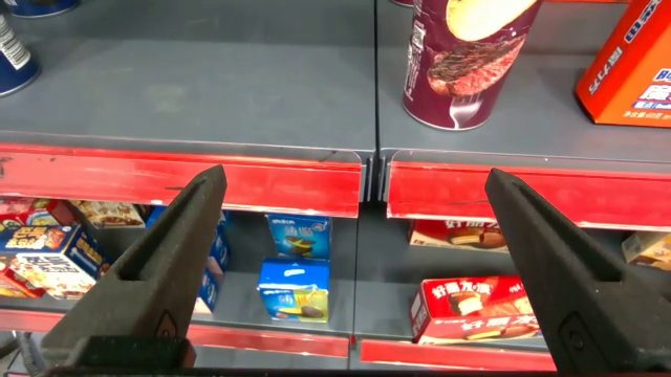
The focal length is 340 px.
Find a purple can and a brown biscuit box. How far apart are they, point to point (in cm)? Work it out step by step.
Purple can: pixel (469, 31), depth ≈ 18.6 cm
Brown biscuit box: pixel (451, 234), depth ≈ 61.2 cm
Offset across the image ≈ 21.6 cm
Depth offset = 61.2 - 18.6 = 42.6 cm
Total distance = sqrt(offset across the image^2 + depth offset^2) = sqrt(21.6^2 + 42.6^2) = 47.8 cm
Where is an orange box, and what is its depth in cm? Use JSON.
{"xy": [623, 90], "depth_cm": 21.5}
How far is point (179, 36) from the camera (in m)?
0.340
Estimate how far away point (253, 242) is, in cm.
63.8
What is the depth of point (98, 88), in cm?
28.5
